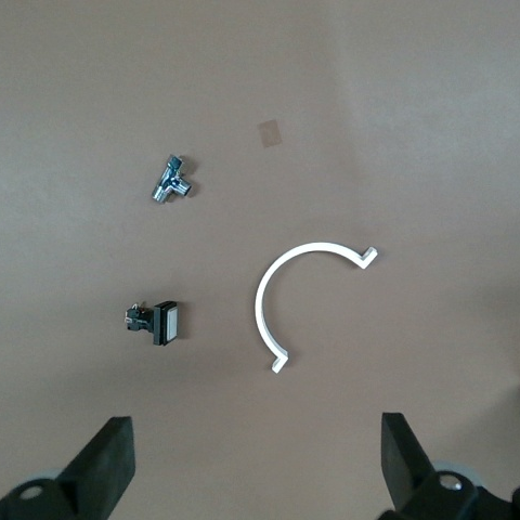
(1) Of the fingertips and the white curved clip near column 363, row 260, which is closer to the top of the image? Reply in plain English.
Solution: The white curved clip near column 363, row 260 is nearer the top of the image than the fingertips.
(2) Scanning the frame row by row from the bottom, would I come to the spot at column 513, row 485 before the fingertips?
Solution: Yes.
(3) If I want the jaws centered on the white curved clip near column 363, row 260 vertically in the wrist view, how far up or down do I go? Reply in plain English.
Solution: Just 0.036 metres up.
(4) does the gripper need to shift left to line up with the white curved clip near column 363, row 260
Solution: No.
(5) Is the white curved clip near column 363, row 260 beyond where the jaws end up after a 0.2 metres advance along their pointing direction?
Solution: Yes.
